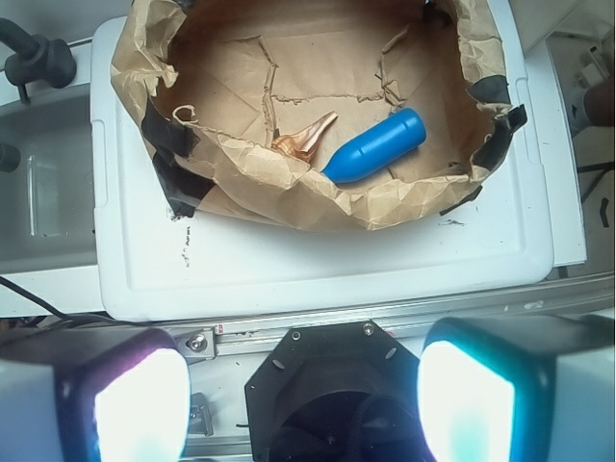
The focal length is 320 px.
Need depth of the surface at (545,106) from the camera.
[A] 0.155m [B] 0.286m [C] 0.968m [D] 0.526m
B

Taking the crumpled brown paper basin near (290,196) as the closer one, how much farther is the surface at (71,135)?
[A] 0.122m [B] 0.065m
A

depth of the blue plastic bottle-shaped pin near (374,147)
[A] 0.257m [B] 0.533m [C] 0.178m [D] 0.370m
A

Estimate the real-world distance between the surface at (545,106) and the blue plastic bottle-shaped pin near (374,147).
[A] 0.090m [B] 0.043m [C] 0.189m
C

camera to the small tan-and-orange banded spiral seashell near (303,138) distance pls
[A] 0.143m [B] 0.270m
B

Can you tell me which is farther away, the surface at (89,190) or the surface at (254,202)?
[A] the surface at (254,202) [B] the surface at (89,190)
B

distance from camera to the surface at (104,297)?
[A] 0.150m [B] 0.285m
B

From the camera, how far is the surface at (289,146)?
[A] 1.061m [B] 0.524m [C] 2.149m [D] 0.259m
D

